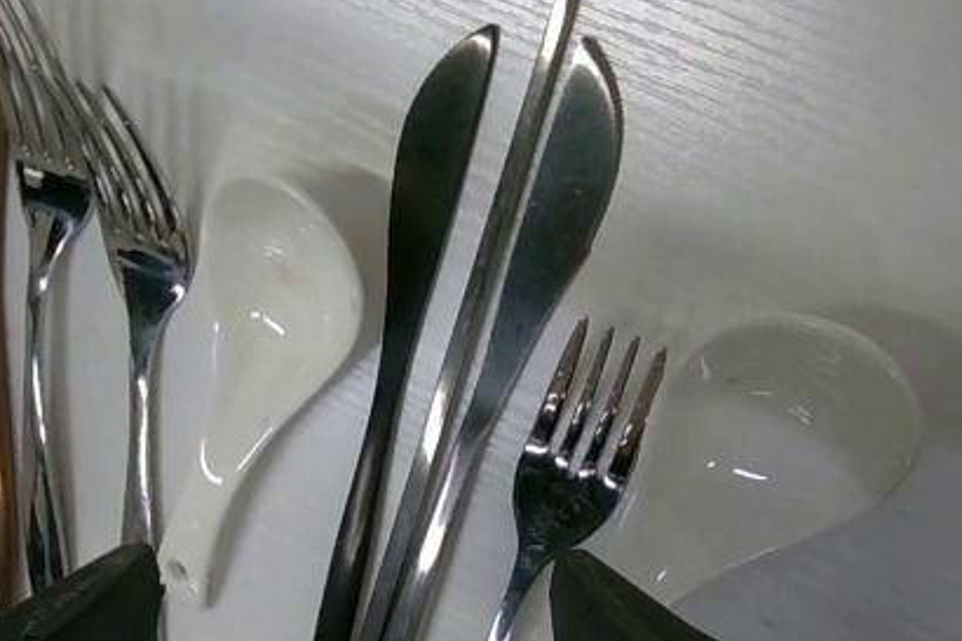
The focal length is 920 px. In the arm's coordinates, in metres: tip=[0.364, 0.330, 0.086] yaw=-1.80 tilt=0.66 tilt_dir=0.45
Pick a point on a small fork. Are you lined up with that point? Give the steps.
Small fork: pixel (554, 501)
Where the gripper would land if lowered straight down: (492, 435)
Gap right in the image: about 0.015 m
Gap up in the image: about -0.013 m
Image right, in the arm's axes = (cos(yaw), sin(yaw)) = (cos(-1.80), sin(-1.80)) = (-0.227, -0.974)
Image up, in the arm's axes = (-sin(yaw), cos(yaw)) = (0.974, -0.227)
Move = gap right * image right + gap up * image up = 0.015 * (-0.227, -0.974) + (-0.013) * (0.974, -0.227) = (-0.016, -0.012) m
Goal = tip + move = (0.364, 0.330) + (-0.016, -0.012) = (0.348, 0.318) m
Distance to move = sqrt((-0.016)^2 + (-0.012)^2) = 0.02000 m
Lined up (within 0.02 m)? 0.02000 >= 0.02, so no
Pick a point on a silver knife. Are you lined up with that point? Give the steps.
Silver knife: pixel (543, 243)
Where the gripper would land if lowered straight down: (492, 435)
Gap right in the image: about 0.008 m
Gap up in the image: about 0.043 m
Image right, in the arm's axes = (cos(yaw), sin(yaw)) = (cos(-1.80), sin(-1.80)) = (-0.227, -0.974)
Image up, in the arm's axes = (-sin(yaw), cos(yaw)) = (0.974, -0.227)
Move = gap right * image right + gap up * image up = 0.008 * (-0.227, -0.974) + 0.043 * (0.974, -0.227) = (0.040, -0.018) m
Goal = tip + move = (0.364, 0.330) + (0.040, -0.018) = (0.404, 0.312) m
Distance to move = sqrt(0.040^2 + (-0.018)^2) = 0.044 m
Lined up (within 0.02 m)? 0.044 >= 0.02, so no
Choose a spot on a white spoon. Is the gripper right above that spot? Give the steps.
White spoon: pixel (766, 442)
Where the gripper would land if lowered straight down: (492, 435)
Gap right in the image: about 0.056 m
Gap up in the image: about 0.008 m
Image right, in the arm's axes = (cos(yaw), sin(yaw)) = (cos(-1.80), sin(-1.80)) = (-0.227, -0.974)
Image up, in the arm's axes = (-sin(yaw), cos(yaw)) = (0.974, -0.227)
Move = gap right * image right + gap up * image up = 0.056 * (-0.227, -0.974) + 0.008 * (0.974, -0.227) = (-0.005, -0.056) m
Goal = tip + move = (0.364, 0.330) + (-0.005, -0.056) = (0.359, 0.274) m
Distance to move = sqrt((-0.005)^2 + (-0.056)^2) = 0.056 m
Lined up (within 0.02 m)? 0.056 >= 0.02, so no
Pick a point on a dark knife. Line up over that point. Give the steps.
Dark knife: pixel (402, 360)
Where the gripper would land if lowered straight down: (492, 435)
Gap right in the image: about -0.022 m
Gap up in the image: about 0.014 m
Image right, in the arm's axes = (cos(yaw), sin(yaw)) = (cos(-1.80), sin(-1.80)) = (-0.227, -0.974)
Image up, in the arm's axes = (-sin(yaw), cos(yaw)) = (0.974, -0.227)
Move = gap right * image right + gap up * image up = -0.022 * (-0.227, -0.974) + 0.014 * (0.974, -0.227) = (0.019, 0.018) m
Goal = tip + move = (0.364, 0.330) + (0.019, 0.018) = (0.383, 0.348) m
Distance to move = sqrt(0.019^2 + 0.018^2) = 0.026 m
Lined up to begin with (within 0.02 m)? 0.026 >= 0.02, so no
